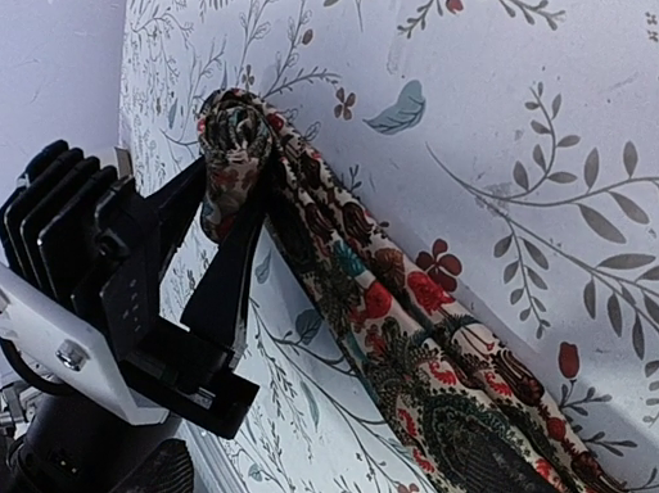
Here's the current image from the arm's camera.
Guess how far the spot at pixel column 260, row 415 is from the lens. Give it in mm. 264 millimetres
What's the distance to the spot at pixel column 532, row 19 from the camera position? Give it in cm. 8.9 centimetres
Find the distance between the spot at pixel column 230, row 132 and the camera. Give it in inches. 6.9 inches
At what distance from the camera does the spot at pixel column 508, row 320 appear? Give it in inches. 4.4 inches
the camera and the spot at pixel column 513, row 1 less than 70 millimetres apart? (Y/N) N
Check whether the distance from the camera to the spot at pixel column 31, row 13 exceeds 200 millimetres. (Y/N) Y
